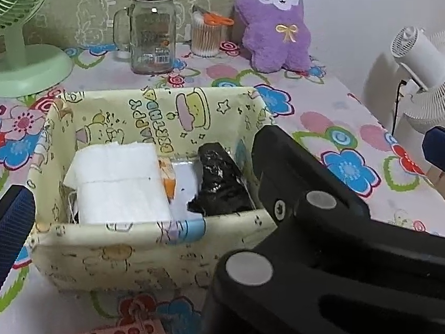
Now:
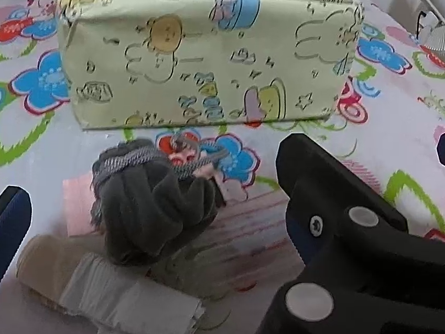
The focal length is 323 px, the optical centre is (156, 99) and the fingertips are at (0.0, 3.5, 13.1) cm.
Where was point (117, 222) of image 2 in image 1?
out of view
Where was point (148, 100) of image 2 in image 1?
[108, 282]
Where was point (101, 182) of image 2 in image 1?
out of view
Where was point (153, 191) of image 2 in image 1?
out of view
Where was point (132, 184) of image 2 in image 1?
out of view
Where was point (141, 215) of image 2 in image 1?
out of view
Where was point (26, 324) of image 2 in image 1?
out of view
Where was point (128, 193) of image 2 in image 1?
out of view
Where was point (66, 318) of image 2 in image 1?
out of view
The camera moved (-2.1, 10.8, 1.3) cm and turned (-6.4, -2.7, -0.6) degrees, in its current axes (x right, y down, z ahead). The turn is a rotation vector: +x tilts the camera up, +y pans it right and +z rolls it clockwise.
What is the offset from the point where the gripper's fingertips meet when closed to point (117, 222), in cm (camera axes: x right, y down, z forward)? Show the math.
Match in image 1: out of view, so can't triangulate
Estimated depth ≈ 12.6 cm
Right of the camera ≈ -1.6 cm
Down from the camera ≈ 5.1 cm
From the fingertips = (right, down, depth) − fingertips = (-1.6, 5.1, 12.6) − (0.0, 3.5, 13.1) = (-1.6, 1.6, -0.5) cm
If I closed now, would that point be between the fingertips? maybe
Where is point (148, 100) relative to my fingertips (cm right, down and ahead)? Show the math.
Match in image 1: (108, 282)
Lens distortion: too large to triangulate
Estimated depth ≈ 20.6 cm
Right of the camera = (x − centre x) × depth / focal length = (148 − 156) × 20.6 / 323 = -0.5 cm
Down from the camera = (y − centre y) × depth / focal length = (100 − 99) × 20.6 / 323 = 0.1 cm
From the fingertips = (right, down, depth) − fingertips = (-0.5, 0.1, 20.6) − (0.0, 3.5, 13.1) = (-0.5, -3.4, 7.5) cm
If I closed now, would that point be between the fingertips? no
